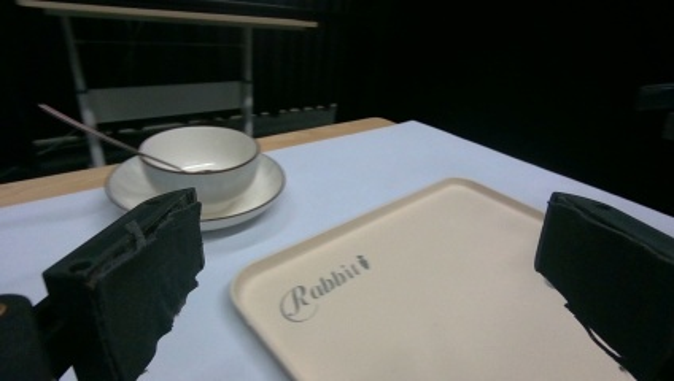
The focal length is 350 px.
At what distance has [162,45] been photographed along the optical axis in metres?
1.766

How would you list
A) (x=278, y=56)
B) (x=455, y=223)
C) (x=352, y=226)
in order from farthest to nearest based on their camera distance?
(x=278, y=56), (x=455, y=223), (x=352, y=226)

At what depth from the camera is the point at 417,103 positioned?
151.6cm

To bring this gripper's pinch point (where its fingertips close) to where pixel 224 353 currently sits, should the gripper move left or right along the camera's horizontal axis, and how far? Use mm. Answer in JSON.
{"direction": "left", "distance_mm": 85}

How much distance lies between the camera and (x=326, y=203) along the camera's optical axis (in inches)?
16.49

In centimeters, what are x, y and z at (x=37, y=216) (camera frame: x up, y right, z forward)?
(-2.5, -29.0, 33.1)

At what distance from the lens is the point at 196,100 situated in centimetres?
177.2

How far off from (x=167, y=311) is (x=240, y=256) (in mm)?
250

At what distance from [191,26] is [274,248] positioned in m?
1.904

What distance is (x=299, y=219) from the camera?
382 millimetres

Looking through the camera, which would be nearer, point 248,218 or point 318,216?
point 248,218

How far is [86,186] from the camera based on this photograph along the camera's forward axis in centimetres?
42.3

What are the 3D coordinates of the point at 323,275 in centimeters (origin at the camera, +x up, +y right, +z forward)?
(-7.5, -1.2, 30.6)

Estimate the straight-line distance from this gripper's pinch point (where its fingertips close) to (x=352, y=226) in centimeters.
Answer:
25.7

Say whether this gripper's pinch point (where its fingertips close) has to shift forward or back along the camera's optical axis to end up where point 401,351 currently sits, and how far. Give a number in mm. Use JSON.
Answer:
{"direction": "forward", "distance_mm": 133}

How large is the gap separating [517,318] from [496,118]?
109.5 cm

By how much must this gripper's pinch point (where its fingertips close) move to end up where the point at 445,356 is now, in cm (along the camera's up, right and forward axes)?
(-11.2, 6.9, 13.5)

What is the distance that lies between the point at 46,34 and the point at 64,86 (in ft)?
0.708

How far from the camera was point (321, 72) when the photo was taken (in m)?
2.775

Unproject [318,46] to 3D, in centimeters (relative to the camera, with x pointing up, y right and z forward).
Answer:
(110.6, -14.0, 263.8)

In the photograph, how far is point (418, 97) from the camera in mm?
1504

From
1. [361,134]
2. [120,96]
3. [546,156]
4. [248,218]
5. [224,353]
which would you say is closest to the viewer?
[224,353]

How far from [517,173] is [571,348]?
36.4cm

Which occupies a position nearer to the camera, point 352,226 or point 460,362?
point 460,362

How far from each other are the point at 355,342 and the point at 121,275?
217 millimetres

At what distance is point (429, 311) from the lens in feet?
0.931

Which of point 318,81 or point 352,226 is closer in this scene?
point 352,226
